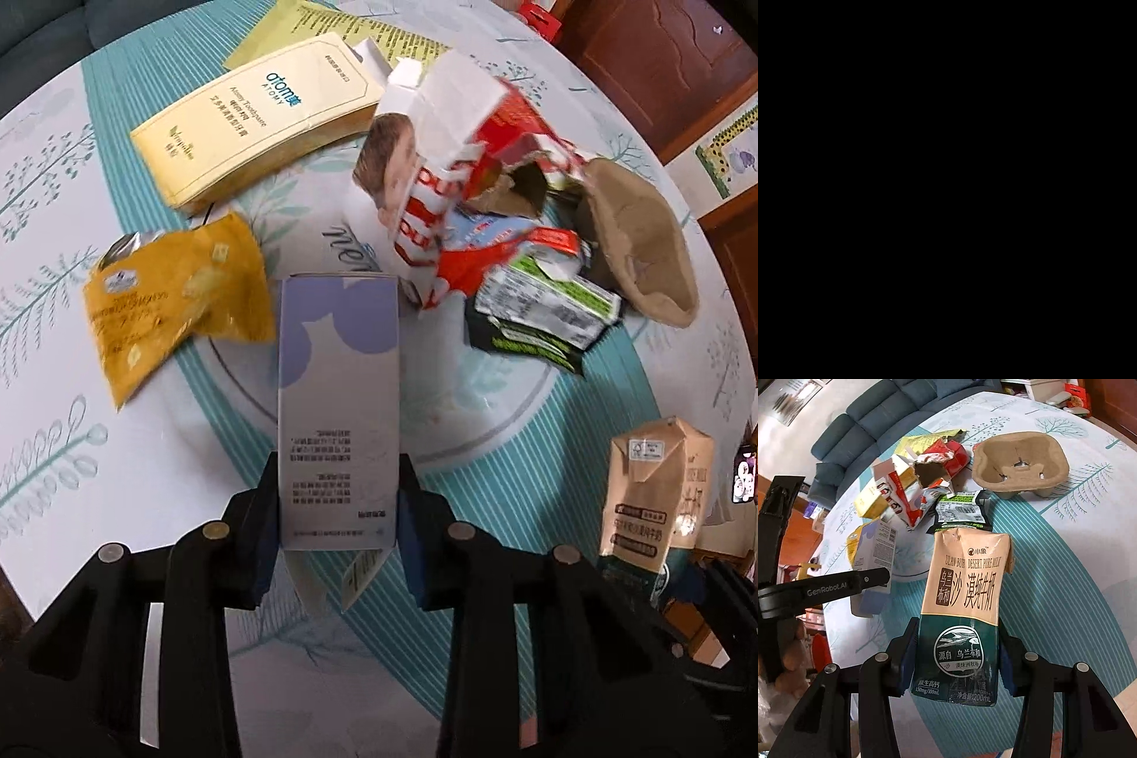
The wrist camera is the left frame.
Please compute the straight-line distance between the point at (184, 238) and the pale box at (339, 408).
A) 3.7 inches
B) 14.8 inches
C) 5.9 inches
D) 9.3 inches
A)
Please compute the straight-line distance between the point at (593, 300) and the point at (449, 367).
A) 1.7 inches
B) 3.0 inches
B)
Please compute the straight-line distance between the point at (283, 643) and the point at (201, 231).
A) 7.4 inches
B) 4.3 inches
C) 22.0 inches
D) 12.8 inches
A)
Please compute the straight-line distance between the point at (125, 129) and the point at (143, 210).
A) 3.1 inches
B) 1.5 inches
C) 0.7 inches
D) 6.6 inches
A)
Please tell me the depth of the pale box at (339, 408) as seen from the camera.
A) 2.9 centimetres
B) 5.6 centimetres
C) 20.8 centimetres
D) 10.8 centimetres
D)
